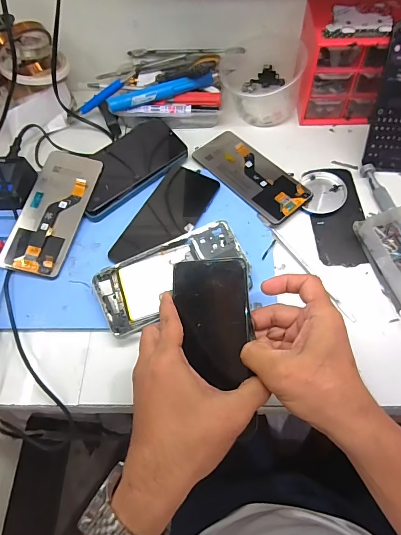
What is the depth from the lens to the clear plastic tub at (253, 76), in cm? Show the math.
Opposite edges: (263, 35), (263, 127)
Physical span parallel to the image plane ≈ 13.7 cm
Apparent span = 127 - 35 = 92 px
Focal length ≈ 340 px
Distance from the camera = focal length * physical span / apparent span = 340 * 13.7 / 92 = 50.6 cm
